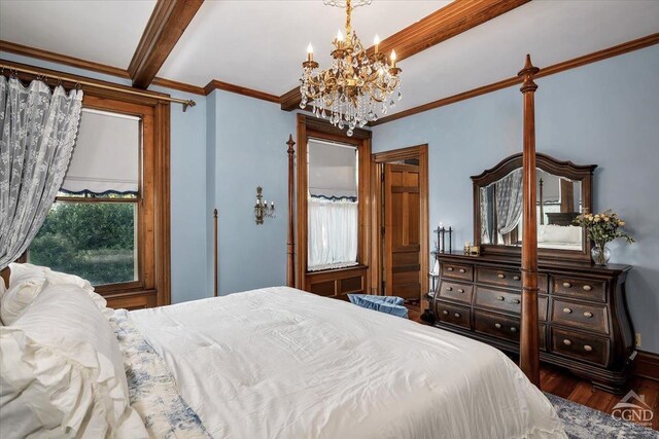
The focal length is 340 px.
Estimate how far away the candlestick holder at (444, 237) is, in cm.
401.2
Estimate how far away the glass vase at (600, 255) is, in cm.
275.2
